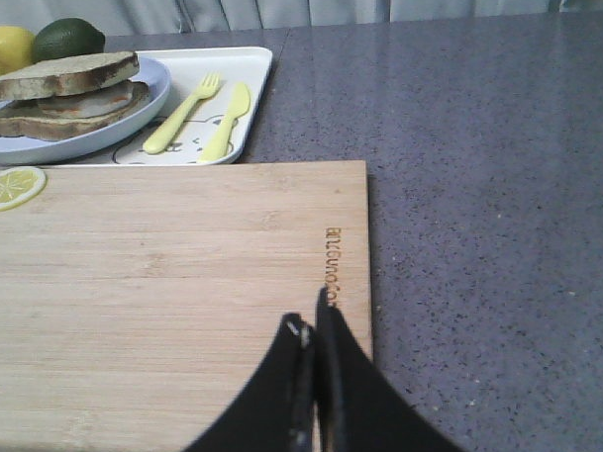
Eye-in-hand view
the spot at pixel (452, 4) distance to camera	26 inches.
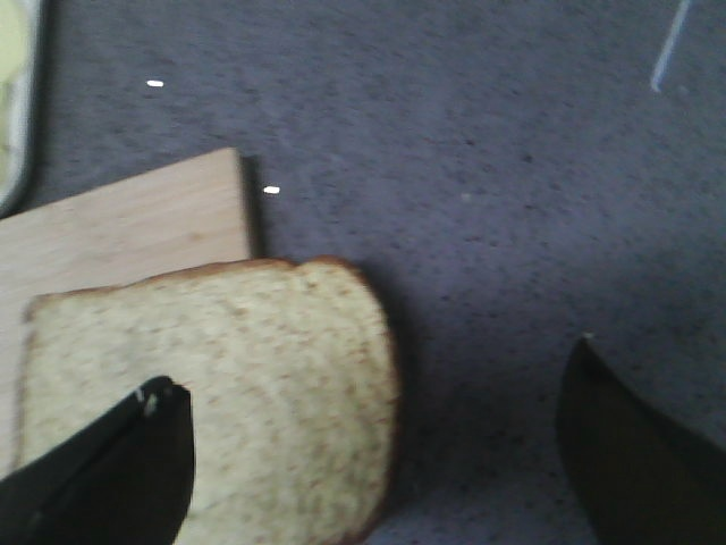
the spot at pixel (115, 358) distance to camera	9 inches.
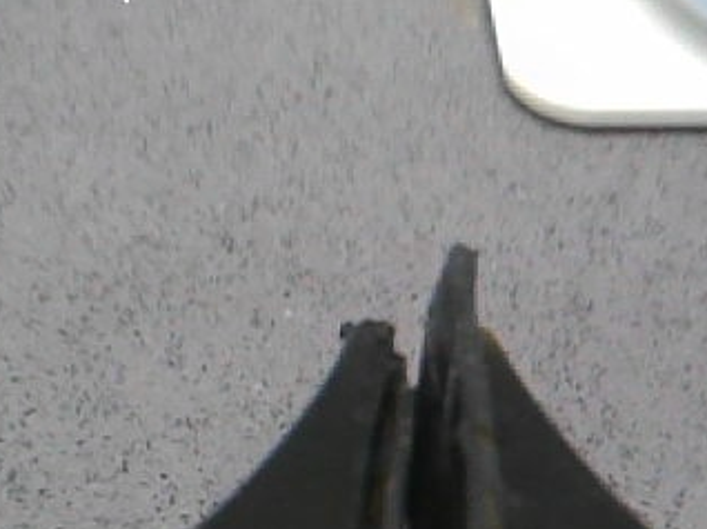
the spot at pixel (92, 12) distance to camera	19 inches.
